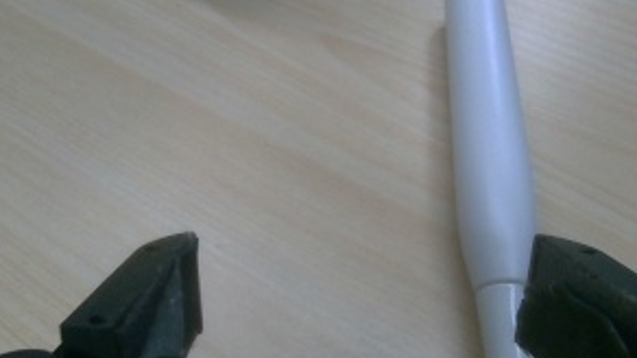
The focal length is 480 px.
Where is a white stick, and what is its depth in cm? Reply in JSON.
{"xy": [491, 173], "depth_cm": 16.6}
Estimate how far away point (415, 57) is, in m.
0.219
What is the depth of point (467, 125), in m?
0.180
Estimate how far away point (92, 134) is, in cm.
18.7
